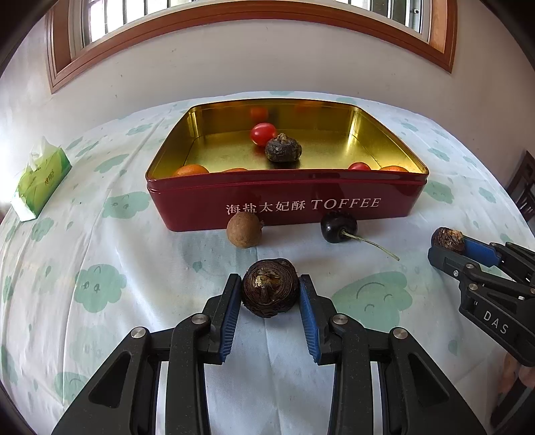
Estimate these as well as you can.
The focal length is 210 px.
Tell me how far it is between the dark cherry located at (x=337, y=221) and the tan round fruit located at (x=244, y=228). In cm, please.
roughly 6 centimetres
The tan round fruit located at (x=244, y=228) less wide than 5 centimetres?
Yes
Depth-wise, the red tomato located at (x=262, y=132) or the dark cherry located at (x=337, y=221): which comes first?
the dark cherry
